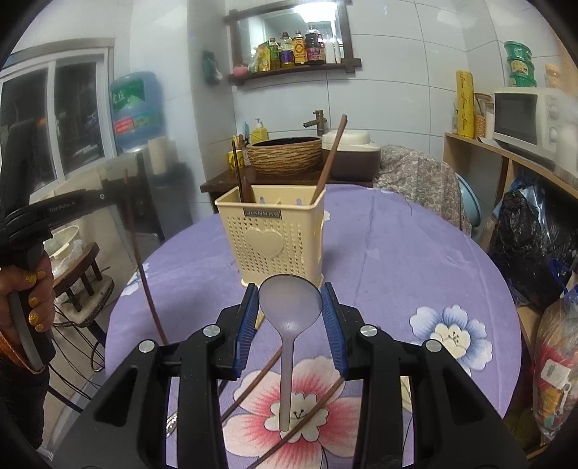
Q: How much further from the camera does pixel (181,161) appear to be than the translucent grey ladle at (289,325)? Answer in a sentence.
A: The camera's distance to pixel (181,161) is greater than its distance to the translucent grey ladle at (289,325) by 91.4 centimetres.
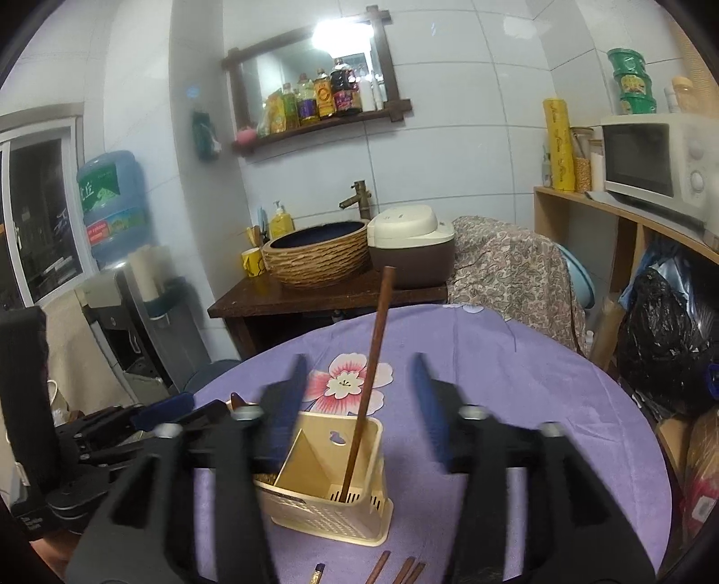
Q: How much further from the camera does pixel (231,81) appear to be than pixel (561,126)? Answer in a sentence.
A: The camera's distance to pixel (231,81) is greater than its distance to pixel (561,126) by 24.5 centimetres.
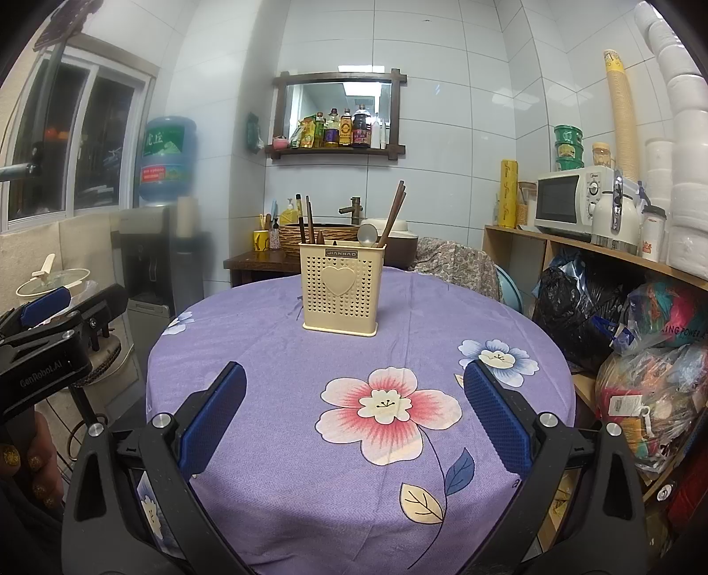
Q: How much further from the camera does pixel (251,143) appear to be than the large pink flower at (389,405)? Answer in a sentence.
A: The camera's distance to pixel (251,143) is greater than its distance to the large pink flower at (389,405) by 83.1 centimetres.
